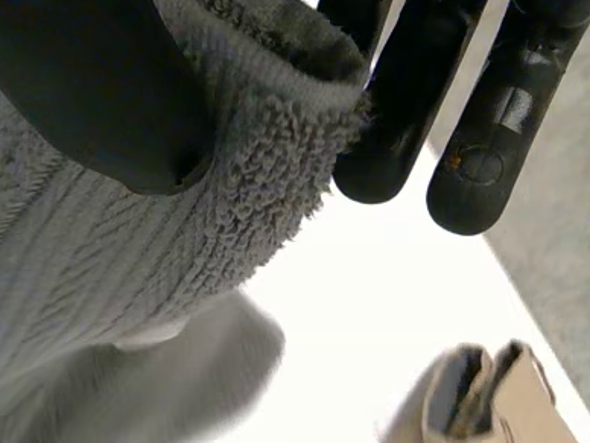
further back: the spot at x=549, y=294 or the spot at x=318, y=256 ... the spot at x=549, y=294
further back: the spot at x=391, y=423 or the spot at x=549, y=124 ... the spot at x=549, y=124
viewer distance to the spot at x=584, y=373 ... 71.8 cm
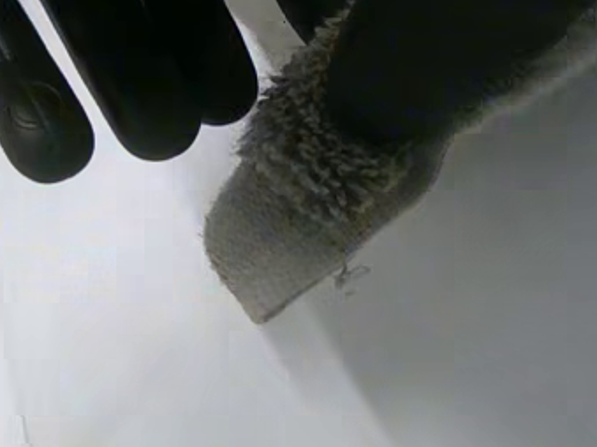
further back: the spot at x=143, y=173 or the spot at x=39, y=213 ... the spot at x=39, y=213
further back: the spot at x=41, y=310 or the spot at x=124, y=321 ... the spot at x=41, y=310
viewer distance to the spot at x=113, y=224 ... 28.5 cm
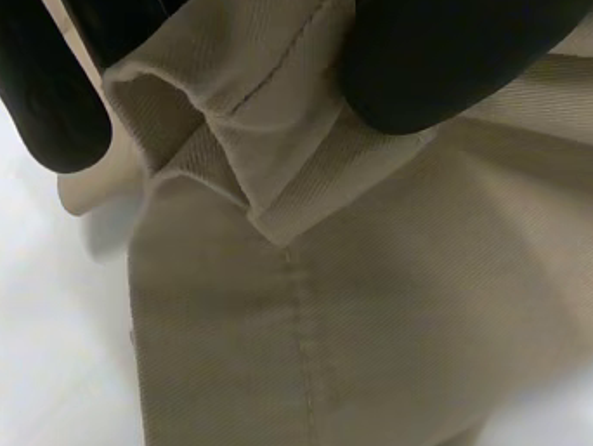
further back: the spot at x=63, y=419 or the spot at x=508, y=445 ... the spot at x=63, y=419
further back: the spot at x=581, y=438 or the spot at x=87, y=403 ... the spot at x=87, y=403
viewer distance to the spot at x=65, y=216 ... 29.0 cm
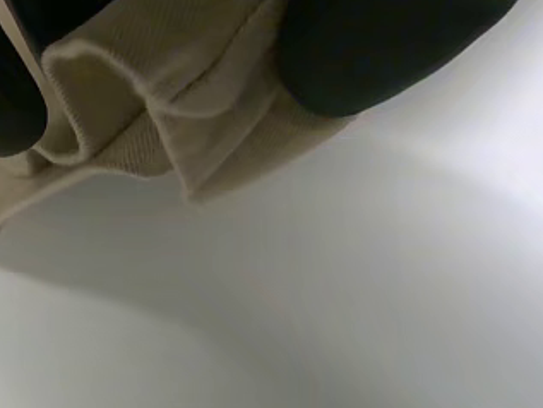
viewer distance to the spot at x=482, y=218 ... 21.4 cm
